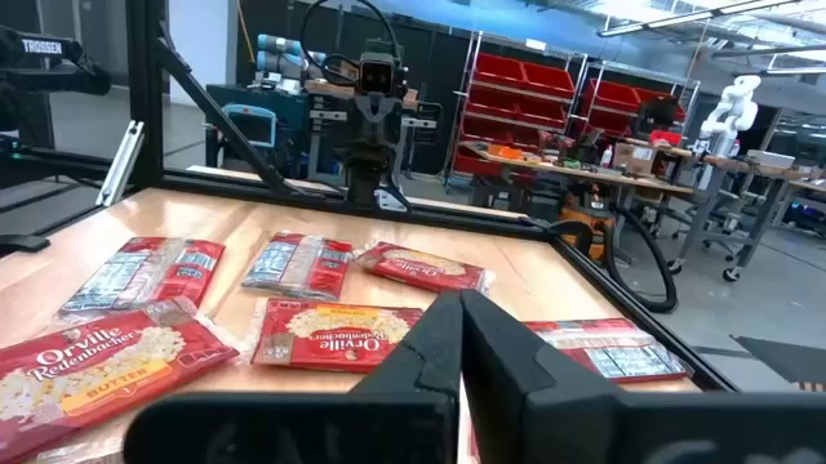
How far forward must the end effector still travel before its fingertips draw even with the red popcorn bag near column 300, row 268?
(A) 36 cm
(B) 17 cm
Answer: (A) 36 cm
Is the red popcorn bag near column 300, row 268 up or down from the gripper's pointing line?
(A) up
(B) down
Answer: (B) down
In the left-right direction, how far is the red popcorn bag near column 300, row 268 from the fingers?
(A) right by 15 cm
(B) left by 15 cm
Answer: (B) left by 15 cm
